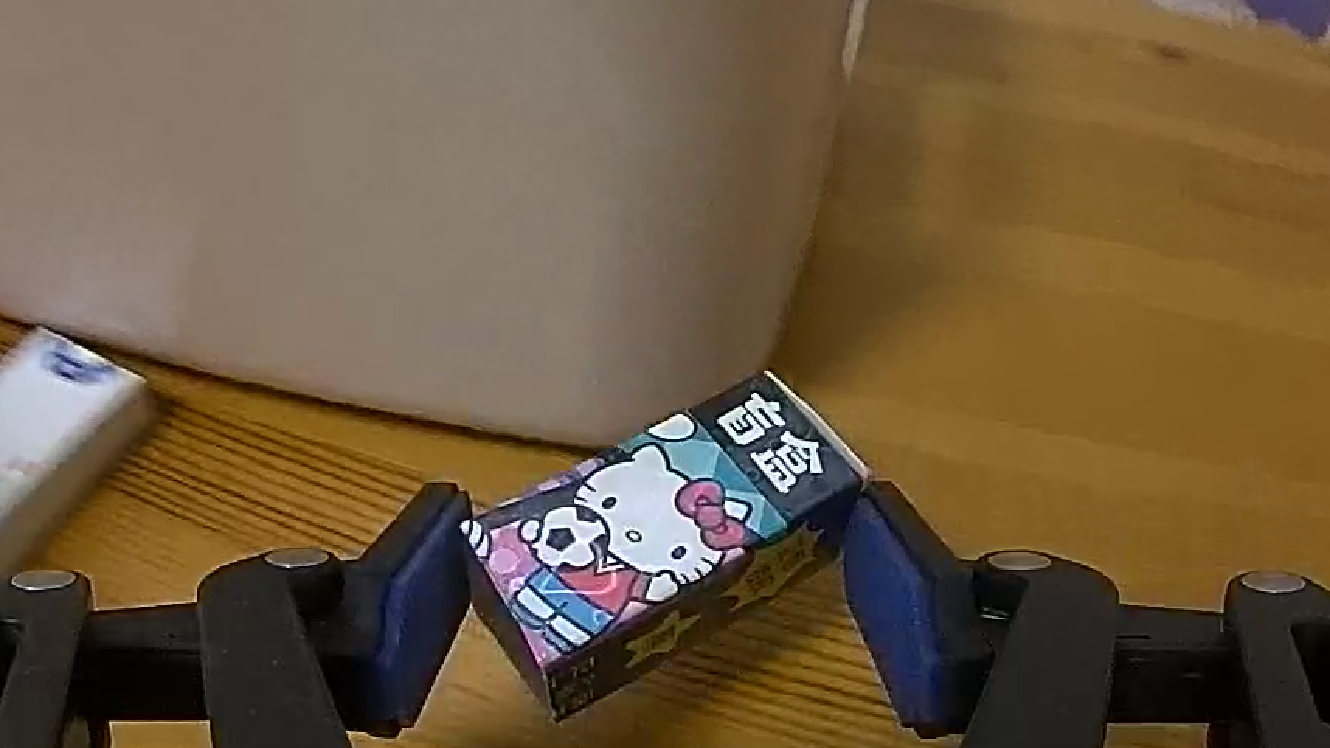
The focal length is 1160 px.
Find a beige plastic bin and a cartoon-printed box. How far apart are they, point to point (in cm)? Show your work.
Beige plastic bin: at (379, 25), depth ≈ 15.2 cm
Cartoon-printed box: at (672, 529), depth ≈ 13.3 cm
Gap in the image plane ≈ 7.4 cm
Depth gap = 15.2 − 13.3 = 1.9 cm
Distance = √(gap in the image plane² + depth gap²) = √(7.4² + 1.9²) = 7.6 cm
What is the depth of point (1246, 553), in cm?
20.2
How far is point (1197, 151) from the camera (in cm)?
31.6
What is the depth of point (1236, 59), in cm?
36.3
